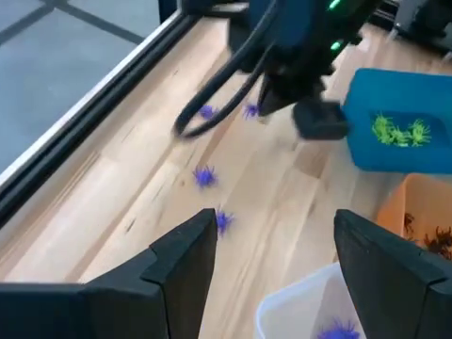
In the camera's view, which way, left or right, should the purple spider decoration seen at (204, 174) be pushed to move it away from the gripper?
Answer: Left
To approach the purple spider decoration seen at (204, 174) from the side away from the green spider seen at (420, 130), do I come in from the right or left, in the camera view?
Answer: Left
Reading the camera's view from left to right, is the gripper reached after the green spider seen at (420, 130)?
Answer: No
